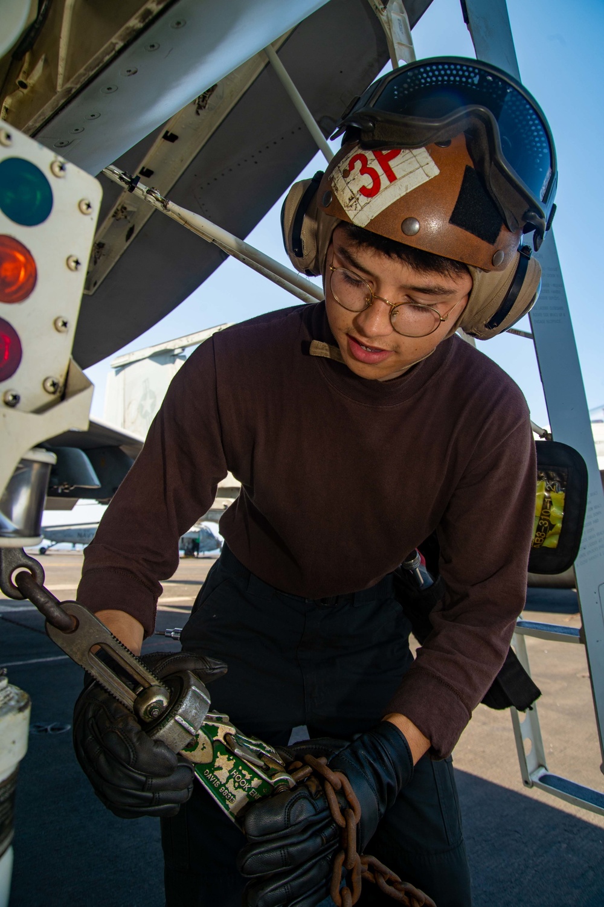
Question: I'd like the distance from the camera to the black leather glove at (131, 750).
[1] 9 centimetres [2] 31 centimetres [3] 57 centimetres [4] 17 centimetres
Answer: [3] 57 centimetres

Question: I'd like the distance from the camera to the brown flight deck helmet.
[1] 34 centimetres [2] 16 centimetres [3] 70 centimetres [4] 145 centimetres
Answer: [3] 70 centimetres

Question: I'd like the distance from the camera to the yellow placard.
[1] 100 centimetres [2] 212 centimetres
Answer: [1] 100 centimetres

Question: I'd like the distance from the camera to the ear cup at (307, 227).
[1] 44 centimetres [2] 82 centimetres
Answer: [2] 82 centimetres

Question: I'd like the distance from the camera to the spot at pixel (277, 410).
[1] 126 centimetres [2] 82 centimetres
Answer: [2] 82 centimetres

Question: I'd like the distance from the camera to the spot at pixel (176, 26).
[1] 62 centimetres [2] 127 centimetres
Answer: [1] 62 centimetres

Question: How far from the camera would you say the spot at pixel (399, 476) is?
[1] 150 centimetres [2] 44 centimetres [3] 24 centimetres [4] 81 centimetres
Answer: [4] 81 centimetres

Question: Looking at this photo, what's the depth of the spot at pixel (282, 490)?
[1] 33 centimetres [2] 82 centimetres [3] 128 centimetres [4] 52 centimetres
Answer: [2] 82 centimetres

